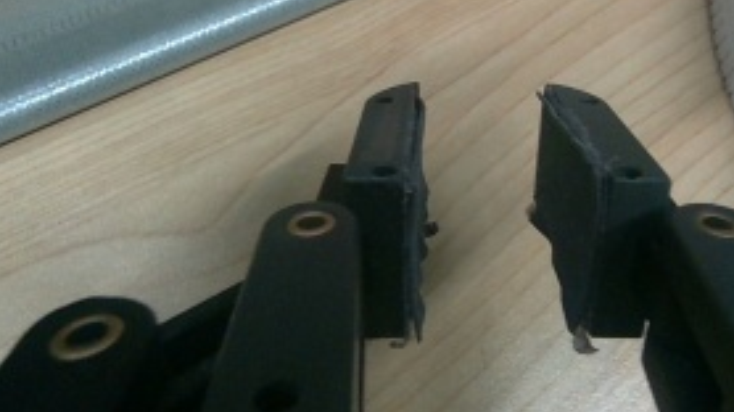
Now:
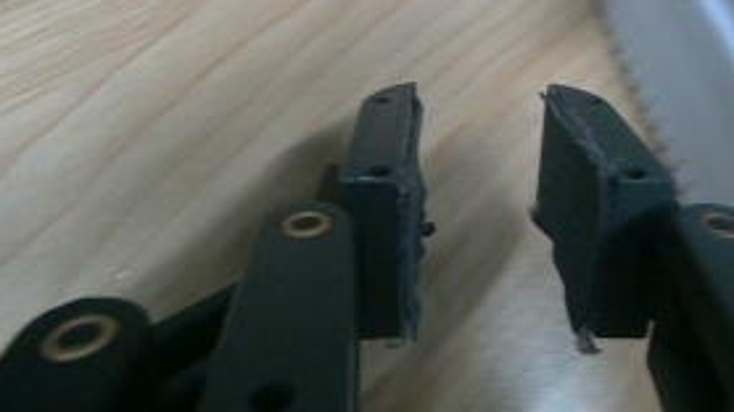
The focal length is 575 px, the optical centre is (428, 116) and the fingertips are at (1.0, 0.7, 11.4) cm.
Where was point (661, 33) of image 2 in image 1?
out of view
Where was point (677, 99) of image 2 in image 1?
out of view
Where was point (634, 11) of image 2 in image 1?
out of view
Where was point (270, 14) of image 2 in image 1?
[449, 74]
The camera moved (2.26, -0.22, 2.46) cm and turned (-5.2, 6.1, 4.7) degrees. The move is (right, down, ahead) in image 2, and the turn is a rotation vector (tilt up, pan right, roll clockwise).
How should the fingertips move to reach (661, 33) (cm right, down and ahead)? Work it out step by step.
In image 1: out of view, so can't triangulate
Estimated depth: about 12.3 cm
Right of the camera = (x - centre x) * depth / focal length = (661 - 428) * 12.3 / 575 = 5.0 cm
Down from the camera = (y - centre y) * depth / focal length = (33 - 116) * 12.3 / 575 = -1.8 cm
From the fingertips = (right, down, depth) - fingertips = (5.0, -1.8, 12.3) - (1.0, 0.7, 11.4) = (4.0, -2.5, 0.9) cm
Between the fingers? no
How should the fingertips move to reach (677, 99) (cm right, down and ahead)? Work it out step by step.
In image 1: out of view, so can't triangulate
Estimated depth: about 12.2 cm
Right of the camera = (x - centre x) * depth / focal length = (677 - 428) * 12.2 / 575 = 5.3 cm
Down from the camera = (y - centre y) * depth / focal length = (99 - 116) * 12.2 / 575 = -0.4 cm
From the fingertips = (right, down, depth) - fingertips = (5.3, -0.4, 12.2) - (1.0, 0.7, 11.4) = (4.3, -1.1, 0.8) cm
Between the fingers? maybe
